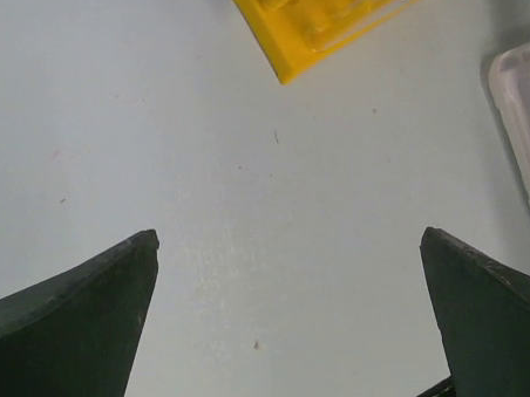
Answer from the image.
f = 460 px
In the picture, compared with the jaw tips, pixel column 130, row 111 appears higher.
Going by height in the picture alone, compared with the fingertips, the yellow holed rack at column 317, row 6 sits higher.
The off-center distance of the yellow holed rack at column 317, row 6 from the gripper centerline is 2.3 centimeters to the right.
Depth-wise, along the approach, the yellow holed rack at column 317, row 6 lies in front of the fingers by 24.4 centimeters.
